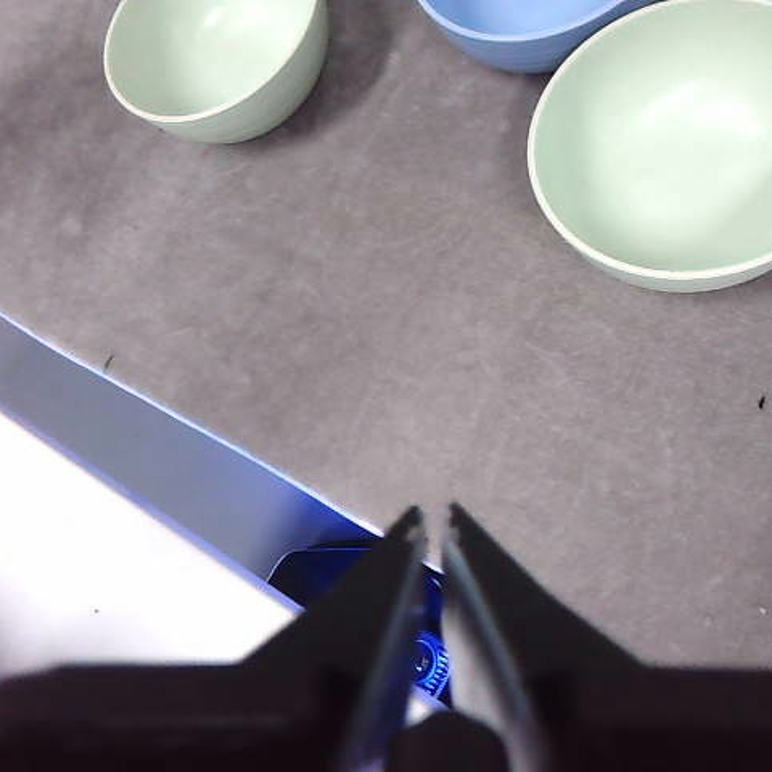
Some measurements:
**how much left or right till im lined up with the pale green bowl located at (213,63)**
Left: 13.9cm.

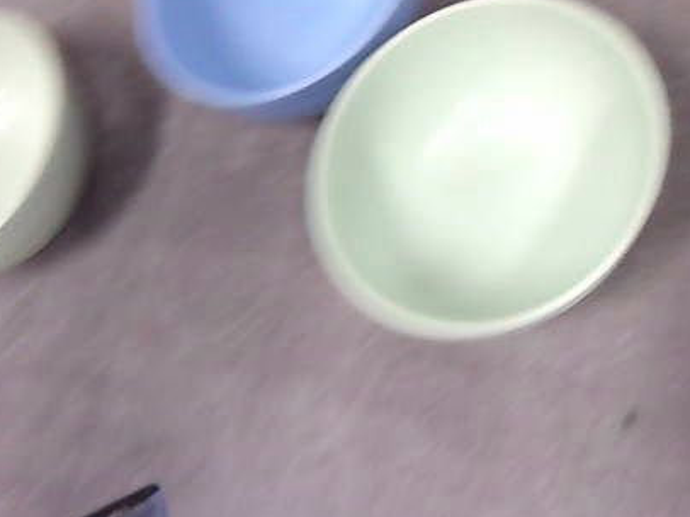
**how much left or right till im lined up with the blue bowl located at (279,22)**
Left: 8.0cm.

